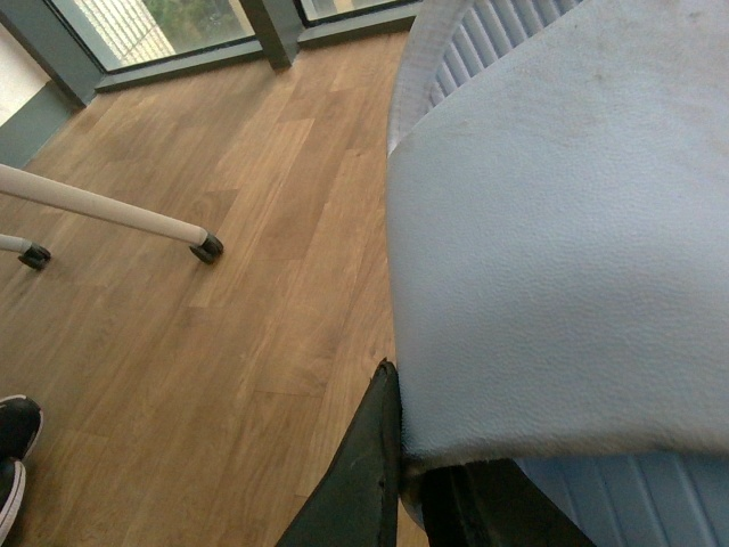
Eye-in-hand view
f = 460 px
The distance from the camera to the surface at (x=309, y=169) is 36.1 inches.
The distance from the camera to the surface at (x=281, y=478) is 21.1 inches.
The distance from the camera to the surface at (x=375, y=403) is 3.0 inches.
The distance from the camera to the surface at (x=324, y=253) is 29.5 inches.
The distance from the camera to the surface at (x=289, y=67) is 50.3 inches.
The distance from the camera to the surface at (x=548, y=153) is 2.7 inches.
